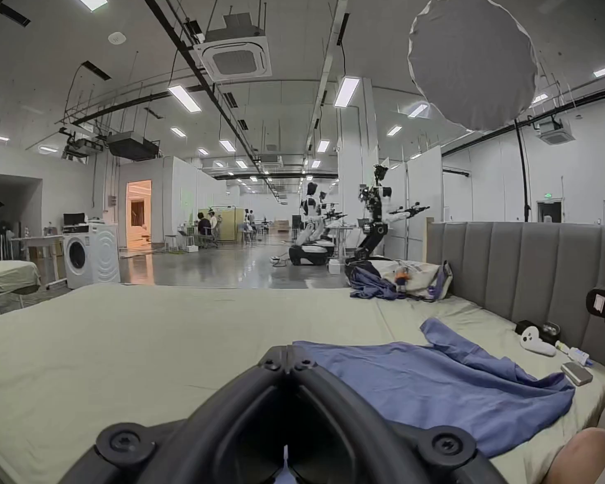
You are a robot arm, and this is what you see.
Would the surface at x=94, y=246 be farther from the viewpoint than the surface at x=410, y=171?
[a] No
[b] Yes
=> a
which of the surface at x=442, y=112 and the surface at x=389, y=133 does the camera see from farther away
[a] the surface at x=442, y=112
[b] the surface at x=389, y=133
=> b
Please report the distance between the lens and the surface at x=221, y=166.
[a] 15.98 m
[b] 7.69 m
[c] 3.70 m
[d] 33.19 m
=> b
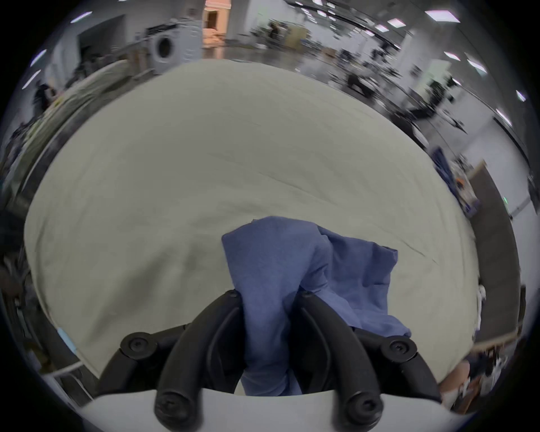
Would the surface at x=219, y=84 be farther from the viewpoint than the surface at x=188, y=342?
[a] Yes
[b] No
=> a
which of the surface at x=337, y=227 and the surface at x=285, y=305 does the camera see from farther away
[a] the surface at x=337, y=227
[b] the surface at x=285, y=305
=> a
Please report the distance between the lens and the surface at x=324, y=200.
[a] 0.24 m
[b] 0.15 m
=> a
